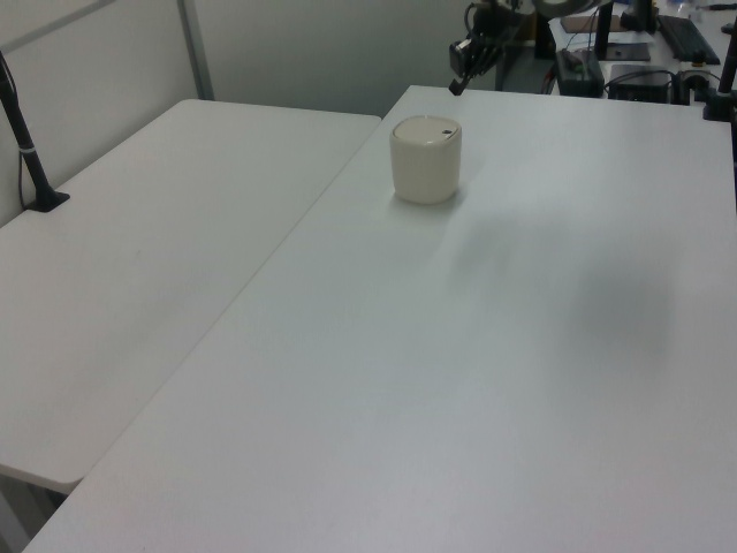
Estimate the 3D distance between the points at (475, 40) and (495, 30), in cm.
3.7
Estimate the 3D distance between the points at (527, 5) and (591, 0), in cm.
15.5
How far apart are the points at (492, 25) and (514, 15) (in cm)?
4.2
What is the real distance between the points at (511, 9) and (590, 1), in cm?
16.5
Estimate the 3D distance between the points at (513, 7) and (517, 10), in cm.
1.0
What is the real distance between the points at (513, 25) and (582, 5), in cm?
18.1
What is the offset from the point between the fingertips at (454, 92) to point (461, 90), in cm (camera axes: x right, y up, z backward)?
1.0, 0.0, 1.4
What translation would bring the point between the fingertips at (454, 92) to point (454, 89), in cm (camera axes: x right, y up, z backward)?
-0.2, 0.1, 1.9
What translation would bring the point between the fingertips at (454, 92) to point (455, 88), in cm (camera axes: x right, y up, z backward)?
-0.1, 0.2, 2.2
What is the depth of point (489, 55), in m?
1.171
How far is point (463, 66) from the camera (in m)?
1.161
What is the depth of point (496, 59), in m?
1.204
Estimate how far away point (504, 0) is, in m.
1.071
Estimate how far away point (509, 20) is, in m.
1.096
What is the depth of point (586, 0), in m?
0.931
